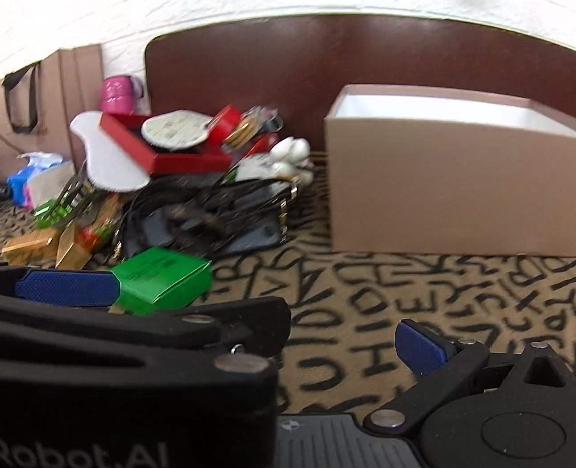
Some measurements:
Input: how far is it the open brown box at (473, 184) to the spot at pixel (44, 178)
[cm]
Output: 59.5 cm
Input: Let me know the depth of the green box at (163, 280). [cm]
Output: 21.1 cm
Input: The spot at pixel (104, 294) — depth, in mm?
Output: 145 mm
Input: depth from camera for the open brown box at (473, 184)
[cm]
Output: 23.3 cm
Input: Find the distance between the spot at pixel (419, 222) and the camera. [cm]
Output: 26.2 cm
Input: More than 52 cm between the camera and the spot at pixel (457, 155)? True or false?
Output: false
